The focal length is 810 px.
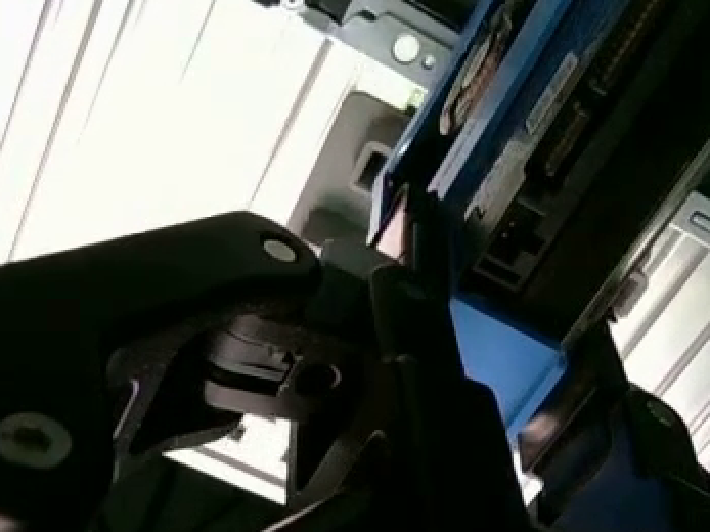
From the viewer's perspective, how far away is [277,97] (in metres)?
0.473

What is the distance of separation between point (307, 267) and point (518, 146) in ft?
0.148

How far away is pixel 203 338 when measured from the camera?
105 millimetres

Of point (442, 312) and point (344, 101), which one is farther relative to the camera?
point (344, 101)

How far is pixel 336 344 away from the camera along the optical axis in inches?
4.40

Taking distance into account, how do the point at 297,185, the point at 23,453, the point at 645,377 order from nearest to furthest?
the point at 23,453
the point at 297,185
the point at 645,377

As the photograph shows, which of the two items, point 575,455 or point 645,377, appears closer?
point 575,455

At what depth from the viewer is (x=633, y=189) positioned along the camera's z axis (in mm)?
124

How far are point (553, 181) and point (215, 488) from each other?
1536 millimetres

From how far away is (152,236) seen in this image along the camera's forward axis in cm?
10.3

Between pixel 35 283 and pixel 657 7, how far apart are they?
0.092 m

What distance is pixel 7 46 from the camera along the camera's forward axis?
47.6cm

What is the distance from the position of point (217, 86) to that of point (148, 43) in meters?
0.043

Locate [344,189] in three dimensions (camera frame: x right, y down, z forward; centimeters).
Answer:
(-0.5, -4.5, 48.6)

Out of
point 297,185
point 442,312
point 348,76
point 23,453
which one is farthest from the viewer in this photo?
point 297,185

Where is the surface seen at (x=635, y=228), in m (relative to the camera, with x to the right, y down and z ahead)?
(0.045, -0.006, 0.126)

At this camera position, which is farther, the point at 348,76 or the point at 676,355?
the point at 676,355

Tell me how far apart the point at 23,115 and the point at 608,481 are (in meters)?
0.458

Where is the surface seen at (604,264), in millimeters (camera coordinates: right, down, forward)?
(40, 0, 128)

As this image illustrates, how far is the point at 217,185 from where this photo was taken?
0.499m

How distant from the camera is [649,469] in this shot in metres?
0.103

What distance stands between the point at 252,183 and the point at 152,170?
0.194 feet

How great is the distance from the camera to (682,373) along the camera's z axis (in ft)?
1.725
